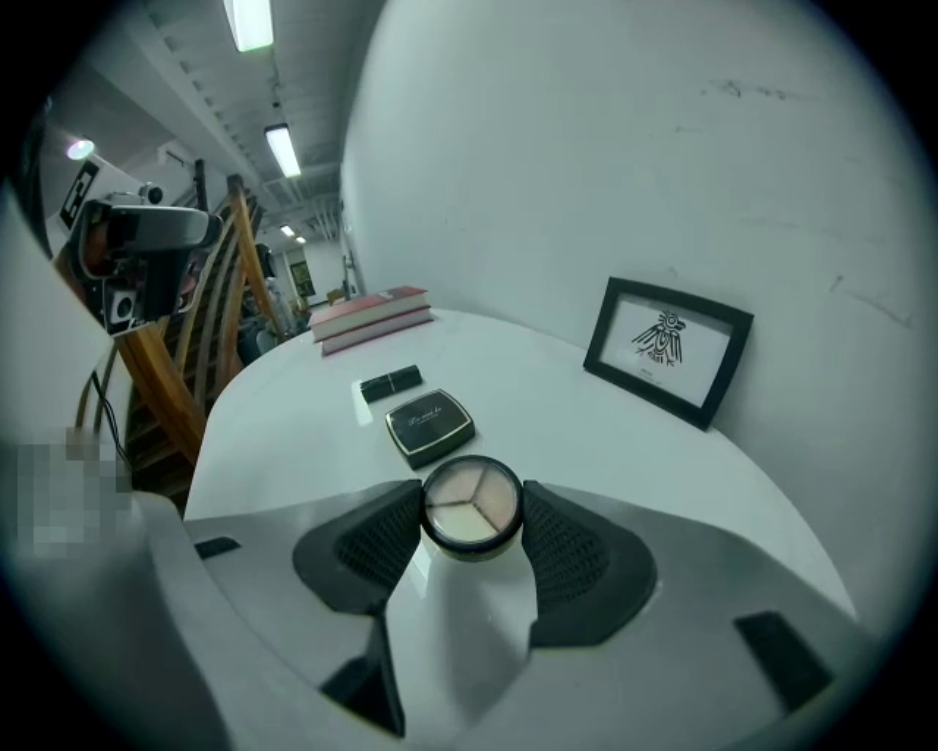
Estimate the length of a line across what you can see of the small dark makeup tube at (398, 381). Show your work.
Actual span ≈ 7.2 cm
Edge pixels: (363, 393), (420, 374)
Apparent span = √((420 − 363)² + (393 − 374)²) = 60 px
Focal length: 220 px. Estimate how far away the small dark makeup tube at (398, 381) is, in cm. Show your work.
Depth = focal length × actual span ÷ apparent span = 220 × 7.2 ÷ 60 = 26.4 cm
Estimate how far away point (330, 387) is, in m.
0.291
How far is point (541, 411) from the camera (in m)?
0.209
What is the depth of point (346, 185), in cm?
172.9
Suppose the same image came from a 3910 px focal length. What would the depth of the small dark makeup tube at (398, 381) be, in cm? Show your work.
Depth = focal length × actual span ÷ apparent span = 3910 × 7.2 ÷ 60 = 469.2 cm
